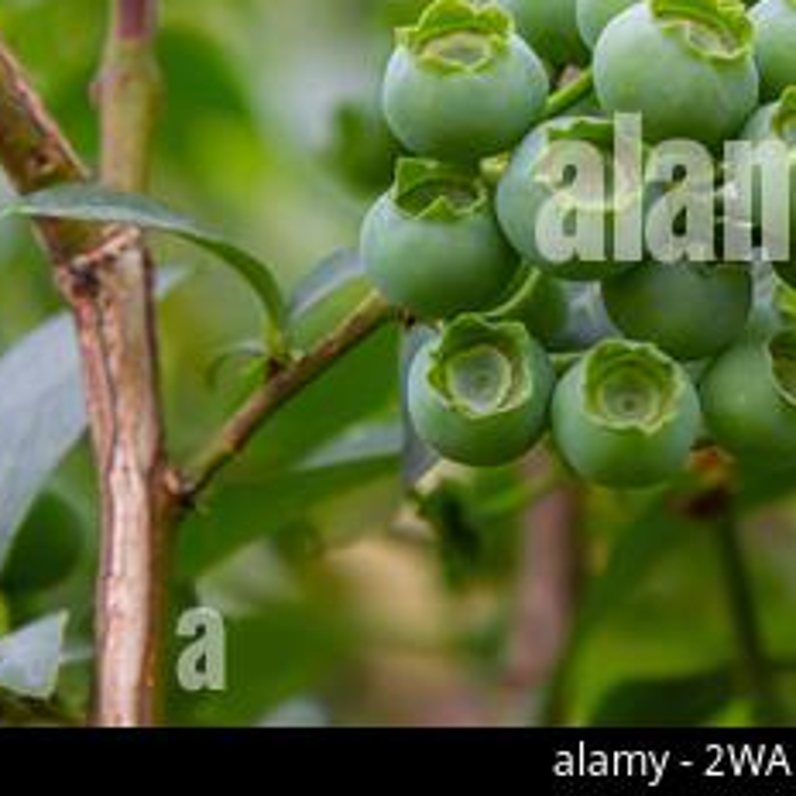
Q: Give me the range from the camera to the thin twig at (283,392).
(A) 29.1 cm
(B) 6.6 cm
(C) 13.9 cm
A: (A) 29.1 cm
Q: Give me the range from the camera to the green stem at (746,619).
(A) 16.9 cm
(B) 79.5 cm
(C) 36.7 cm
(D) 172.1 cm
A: (C) 36.7 cm
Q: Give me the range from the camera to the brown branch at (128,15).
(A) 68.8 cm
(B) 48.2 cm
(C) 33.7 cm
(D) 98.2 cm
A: (C) 33.7 cm
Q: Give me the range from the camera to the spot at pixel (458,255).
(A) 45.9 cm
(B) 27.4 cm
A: (B) 27.4 cm
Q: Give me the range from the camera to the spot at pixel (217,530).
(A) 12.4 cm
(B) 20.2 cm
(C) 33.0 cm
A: (C) 33.0 cm
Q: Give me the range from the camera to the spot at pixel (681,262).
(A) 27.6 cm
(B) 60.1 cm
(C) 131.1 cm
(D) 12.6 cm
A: (A) 27.6 cm
